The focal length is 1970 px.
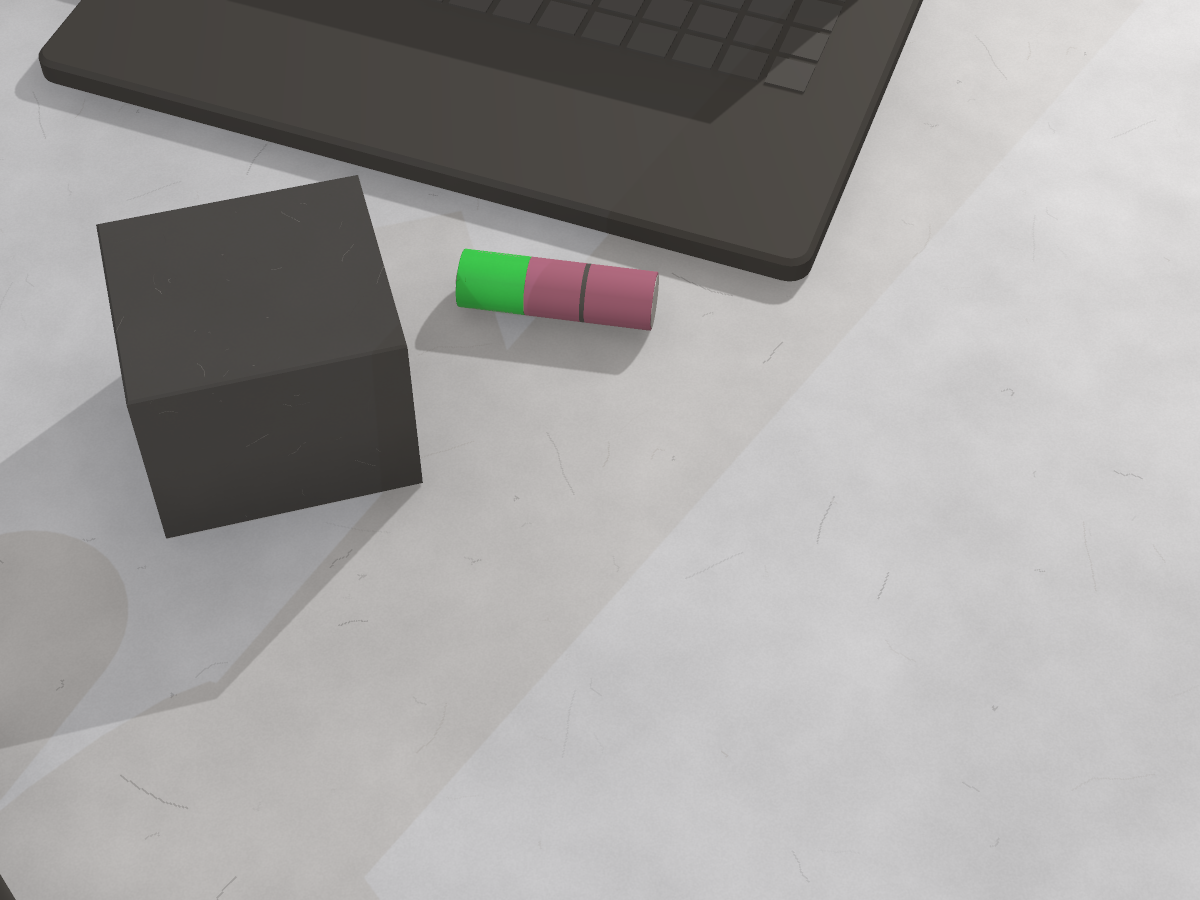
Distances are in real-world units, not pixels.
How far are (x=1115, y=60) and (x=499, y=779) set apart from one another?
0.40 metres

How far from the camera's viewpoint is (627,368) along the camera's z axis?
0.69 m

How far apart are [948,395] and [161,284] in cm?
26.9

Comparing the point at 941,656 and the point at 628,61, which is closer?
the point at 941,656

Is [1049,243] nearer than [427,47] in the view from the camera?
Yes

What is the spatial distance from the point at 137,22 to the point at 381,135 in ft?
0.40

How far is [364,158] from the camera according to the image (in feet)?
2.44

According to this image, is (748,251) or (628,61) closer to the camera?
(748,251)

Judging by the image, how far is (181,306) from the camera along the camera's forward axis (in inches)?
24.12

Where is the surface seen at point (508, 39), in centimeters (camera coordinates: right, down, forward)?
(-3.6, -16.3, 77.9)

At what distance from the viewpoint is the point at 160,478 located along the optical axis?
24.41 inches

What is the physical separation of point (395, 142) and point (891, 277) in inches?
7.59

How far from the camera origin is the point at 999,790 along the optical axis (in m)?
0.59

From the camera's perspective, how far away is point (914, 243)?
2.389 feet

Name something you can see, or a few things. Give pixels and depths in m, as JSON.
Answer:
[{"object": "battery", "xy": [557, 289], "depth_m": 0.689}]

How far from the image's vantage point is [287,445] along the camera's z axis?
0.62 m

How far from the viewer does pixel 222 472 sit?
24.65 inches

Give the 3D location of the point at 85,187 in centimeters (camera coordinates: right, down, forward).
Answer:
(-19.5, -9.9, 74.5)
